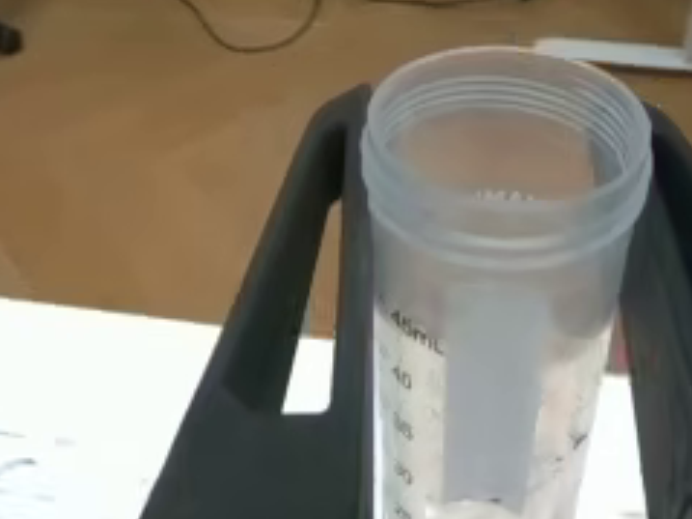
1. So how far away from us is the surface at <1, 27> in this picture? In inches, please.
67.2 inches.
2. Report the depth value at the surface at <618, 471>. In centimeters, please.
33.9 centimeters.
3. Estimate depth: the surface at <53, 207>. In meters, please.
1.460 meters.
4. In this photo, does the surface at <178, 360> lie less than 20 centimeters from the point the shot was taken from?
Nope.
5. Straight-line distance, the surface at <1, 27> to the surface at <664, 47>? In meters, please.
1.200 meters.
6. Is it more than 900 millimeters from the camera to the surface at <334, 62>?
Yep.
